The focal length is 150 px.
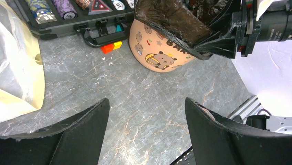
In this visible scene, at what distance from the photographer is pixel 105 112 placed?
0.445 ft

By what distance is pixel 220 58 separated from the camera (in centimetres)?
69.1

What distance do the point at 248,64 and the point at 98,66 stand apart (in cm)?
69.0

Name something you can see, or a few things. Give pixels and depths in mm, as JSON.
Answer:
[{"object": "bin", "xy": [158, 51], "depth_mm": 384}]

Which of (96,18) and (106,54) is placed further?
(106,54)

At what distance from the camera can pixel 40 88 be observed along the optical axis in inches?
12.85

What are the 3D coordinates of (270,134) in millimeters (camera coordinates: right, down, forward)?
(49, 21, 59)

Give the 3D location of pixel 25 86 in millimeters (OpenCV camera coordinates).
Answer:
(-265, 8, 316)

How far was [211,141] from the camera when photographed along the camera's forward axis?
8.7 centimetres

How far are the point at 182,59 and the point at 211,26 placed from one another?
0.434 feet

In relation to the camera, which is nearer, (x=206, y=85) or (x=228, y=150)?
(x=228, y=150)

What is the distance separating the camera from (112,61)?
438 mm

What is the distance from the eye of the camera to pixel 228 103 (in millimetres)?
614

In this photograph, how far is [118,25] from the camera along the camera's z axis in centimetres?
45.3

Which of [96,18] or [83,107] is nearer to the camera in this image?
[83,107]

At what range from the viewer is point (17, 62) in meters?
0.32

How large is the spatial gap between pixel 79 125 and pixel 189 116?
0.292ft

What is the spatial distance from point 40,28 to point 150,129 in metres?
0.37
